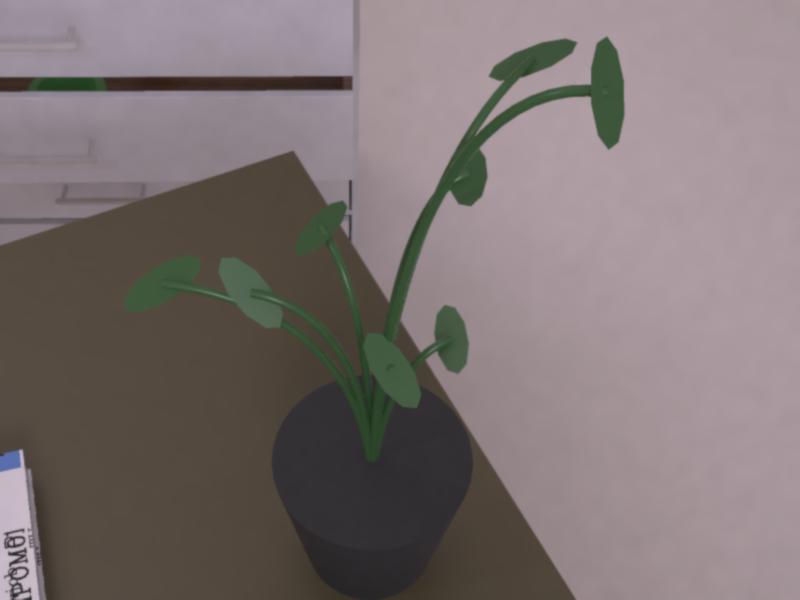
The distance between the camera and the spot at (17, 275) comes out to 769 millimetres.
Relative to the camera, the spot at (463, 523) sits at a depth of 669 millimetres.
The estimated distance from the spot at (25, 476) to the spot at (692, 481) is 1295 millimetres.
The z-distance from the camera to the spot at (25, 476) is 652 millimetres.
